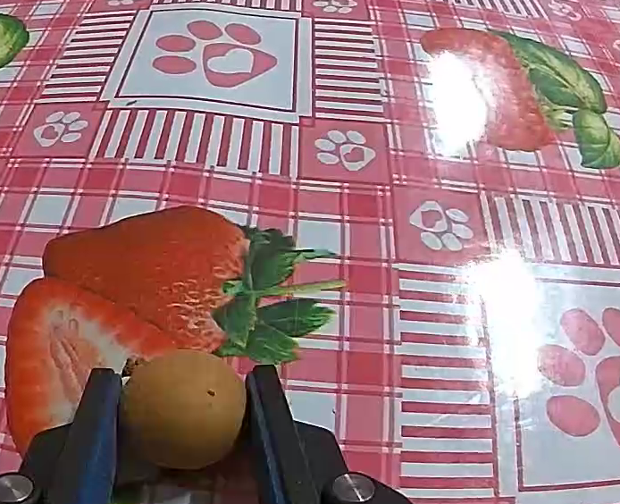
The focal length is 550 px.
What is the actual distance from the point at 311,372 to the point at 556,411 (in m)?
0.068

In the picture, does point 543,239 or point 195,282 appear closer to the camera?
point 195,282

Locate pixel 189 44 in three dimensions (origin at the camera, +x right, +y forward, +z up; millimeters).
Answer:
(-45, 205, 83)

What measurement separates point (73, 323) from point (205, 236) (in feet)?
0.144

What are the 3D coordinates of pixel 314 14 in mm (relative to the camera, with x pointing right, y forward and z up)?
(6, 225, 102)

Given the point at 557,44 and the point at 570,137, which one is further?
the point at 557,44

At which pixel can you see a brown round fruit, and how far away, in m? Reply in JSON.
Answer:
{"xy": [185, 411], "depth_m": 0.102}

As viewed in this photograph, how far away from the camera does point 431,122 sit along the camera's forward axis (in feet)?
0.623

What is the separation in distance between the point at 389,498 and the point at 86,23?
0.221m

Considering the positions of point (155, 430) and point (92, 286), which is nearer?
point (155, 430)

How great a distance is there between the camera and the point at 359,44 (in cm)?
21.3

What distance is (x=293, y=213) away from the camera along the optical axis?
0.162 meters

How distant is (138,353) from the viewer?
5.13 inches

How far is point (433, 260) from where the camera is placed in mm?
157

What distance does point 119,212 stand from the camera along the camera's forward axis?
15.5cm

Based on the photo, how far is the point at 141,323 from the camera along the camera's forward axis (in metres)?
0.135

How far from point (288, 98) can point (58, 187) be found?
85mm

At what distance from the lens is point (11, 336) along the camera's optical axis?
128 millimetres
